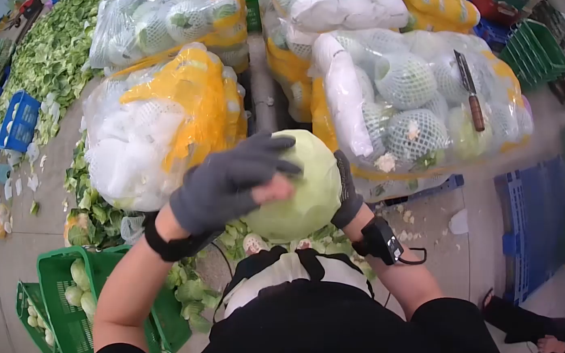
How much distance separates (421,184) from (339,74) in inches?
27.71

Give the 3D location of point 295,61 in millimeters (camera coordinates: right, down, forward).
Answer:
(59, -465, 937)

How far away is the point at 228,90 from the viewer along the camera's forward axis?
0.888 metres

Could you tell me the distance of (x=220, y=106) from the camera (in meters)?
0.776

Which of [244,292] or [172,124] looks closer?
[244,292]

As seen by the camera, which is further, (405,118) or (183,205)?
(405,118)

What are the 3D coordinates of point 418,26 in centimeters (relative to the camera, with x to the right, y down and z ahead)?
(55.4, -58.9, 74.8)

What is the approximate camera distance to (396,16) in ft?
2.132

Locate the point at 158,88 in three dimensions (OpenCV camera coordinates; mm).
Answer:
(-371, -268, 650)

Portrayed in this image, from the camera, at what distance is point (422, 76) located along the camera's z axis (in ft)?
1.700

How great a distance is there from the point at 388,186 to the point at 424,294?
2.512ft

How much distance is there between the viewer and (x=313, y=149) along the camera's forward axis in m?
0.277

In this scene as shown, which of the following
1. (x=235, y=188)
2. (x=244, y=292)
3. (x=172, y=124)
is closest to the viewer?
(x=235, y=188)

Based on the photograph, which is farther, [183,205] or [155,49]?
[155,49]

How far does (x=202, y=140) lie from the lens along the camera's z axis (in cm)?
70.4

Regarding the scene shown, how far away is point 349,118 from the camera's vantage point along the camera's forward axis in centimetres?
58.2

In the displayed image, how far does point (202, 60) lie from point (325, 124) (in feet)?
1.560

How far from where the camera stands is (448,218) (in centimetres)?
135.0

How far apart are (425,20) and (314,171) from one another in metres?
0.939

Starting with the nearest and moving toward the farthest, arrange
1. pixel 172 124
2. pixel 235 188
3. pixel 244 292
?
pixel 235 188 → pixel 244 292 → pixel 172 124

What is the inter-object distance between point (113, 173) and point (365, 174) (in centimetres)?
79.7

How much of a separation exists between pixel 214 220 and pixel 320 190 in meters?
0.116

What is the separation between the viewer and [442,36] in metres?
0.617
